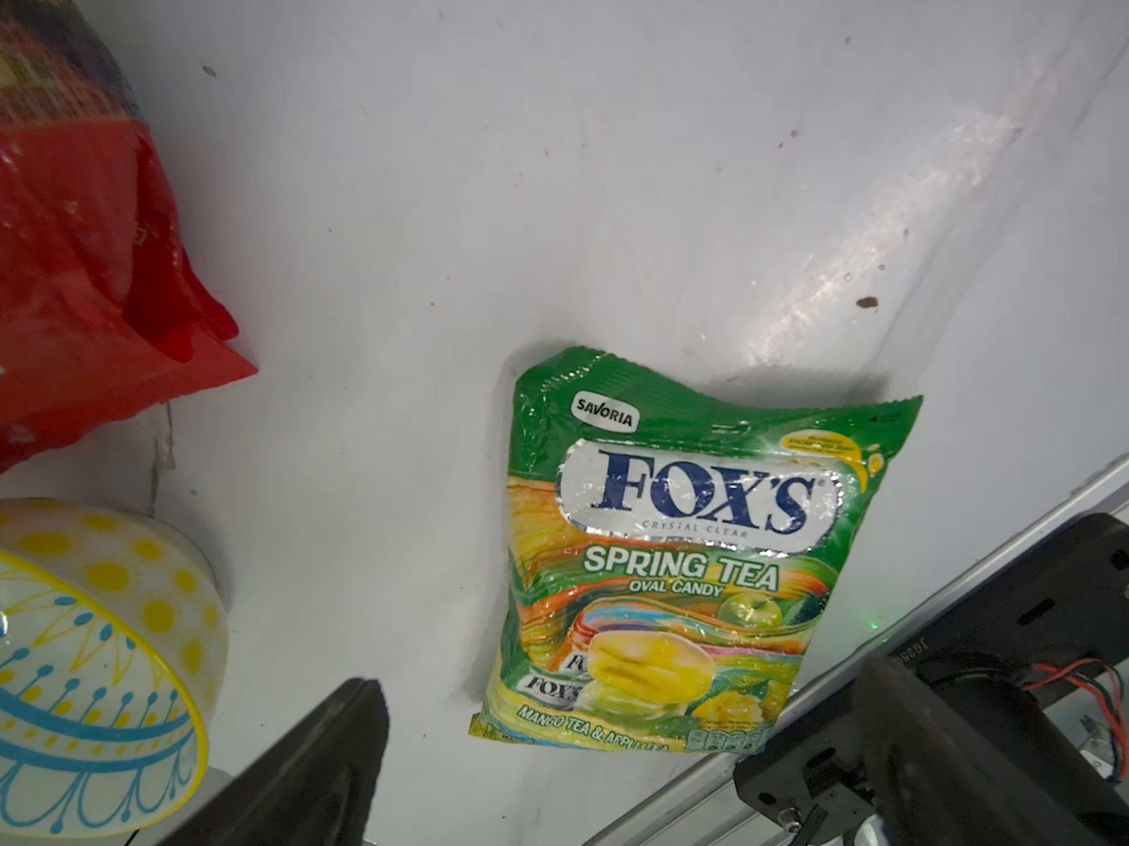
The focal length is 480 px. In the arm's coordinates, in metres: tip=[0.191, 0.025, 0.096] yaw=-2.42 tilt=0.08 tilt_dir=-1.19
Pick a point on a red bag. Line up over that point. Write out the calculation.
Red bag: pixel (58, 324)
Spot straight below the gripper: (587, 498)
Gap right in the image ≈ -0.111 m
Gap up in the image ≈ 0.064 m
Image right, in the arm's axes = (cos(yaw), sin(yaw)) = (cos(-2.42), sin(-2.42)) = (-0.751, -0.661)
Image up, in the arm's axes = (-sin(yaw), cos(yaw)) = (0.661, -0.751)
Move = gap right * image right + gap up * image up = -0.111 * (-0.751, -0.661) + 0.064 * (0.661, -0.751) = (0.126, 0.025) m
Target = tip + move = (0.191, 0.025) + (0.126, 0.025) = (0.317, 0.050) m
Length of the move = sqrt(0.126^2 + 0.025^2) = 0.128 m
Lined up before moving (within 0.02 m)? 0.128 >= 0.02, so no
